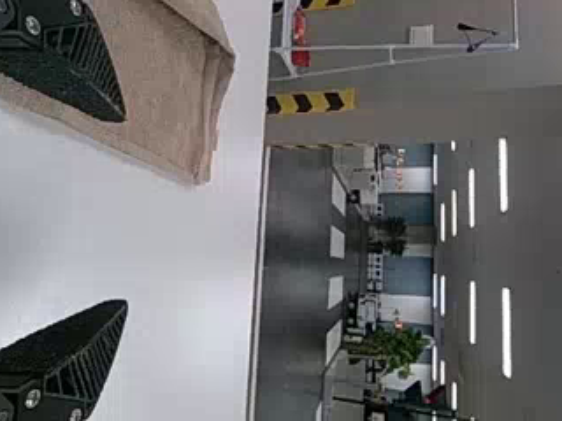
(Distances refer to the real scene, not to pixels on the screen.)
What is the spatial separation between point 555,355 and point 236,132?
4.867 m

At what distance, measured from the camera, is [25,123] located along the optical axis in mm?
234

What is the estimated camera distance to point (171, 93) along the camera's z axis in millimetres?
371

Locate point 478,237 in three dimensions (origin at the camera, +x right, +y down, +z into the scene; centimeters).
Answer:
(397.5, 54.9, 771.5)

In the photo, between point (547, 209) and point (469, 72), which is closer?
point (469, 72)

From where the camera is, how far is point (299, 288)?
457.4 cm

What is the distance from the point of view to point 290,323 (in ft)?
13.763

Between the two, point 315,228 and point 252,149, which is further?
point 315,228

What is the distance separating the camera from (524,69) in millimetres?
1941

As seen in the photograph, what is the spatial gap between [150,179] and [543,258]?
5178 millimetres

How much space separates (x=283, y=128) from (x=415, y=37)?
3.218ft

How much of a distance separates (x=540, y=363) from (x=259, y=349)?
3.477 meters

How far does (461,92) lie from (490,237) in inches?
222.28

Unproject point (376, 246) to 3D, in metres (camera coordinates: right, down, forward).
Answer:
(3.154, 1.191, 12.658)

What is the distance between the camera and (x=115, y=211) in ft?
1.022

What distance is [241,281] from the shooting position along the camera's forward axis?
57.1 cm

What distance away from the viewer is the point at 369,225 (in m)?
12.835

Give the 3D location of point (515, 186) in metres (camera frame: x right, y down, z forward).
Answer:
(3.377, -0.341, 5.517)

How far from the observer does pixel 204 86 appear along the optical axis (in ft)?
1.415

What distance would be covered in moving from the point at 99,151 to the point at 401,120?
7.729 feet

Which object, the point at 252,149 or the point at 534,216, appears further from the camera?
the point at 534,216

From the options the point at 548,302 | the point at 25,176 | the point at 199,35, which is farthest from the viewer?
the point at 548,302

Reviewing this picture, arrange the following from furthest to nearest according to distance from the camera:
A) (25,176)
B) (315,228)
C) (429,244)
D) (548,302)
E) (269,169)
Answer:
(429,244) → (315,228) → (548,302) → (269,169) → (25,176)
